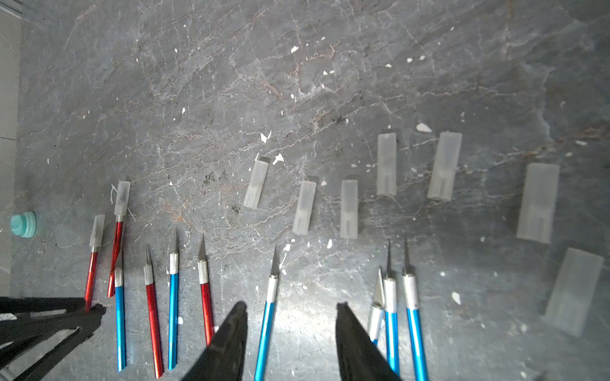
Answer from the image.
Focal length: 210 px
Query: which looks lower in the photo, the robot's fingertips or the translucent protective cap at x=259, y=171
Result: In the photo, the robot's fingertips appear lower than the translucent protective cap at x=259, y=171.
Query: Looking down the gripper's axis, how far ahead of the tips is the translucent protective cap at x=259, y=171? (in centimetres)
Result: Estimated 11.4 cm.
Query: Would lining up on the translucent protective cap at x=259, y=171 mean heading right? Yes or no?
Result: No.
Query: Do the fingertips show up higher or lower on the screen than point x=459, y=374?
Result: In the image, the fingertips appear higher than point x=459, y=374.
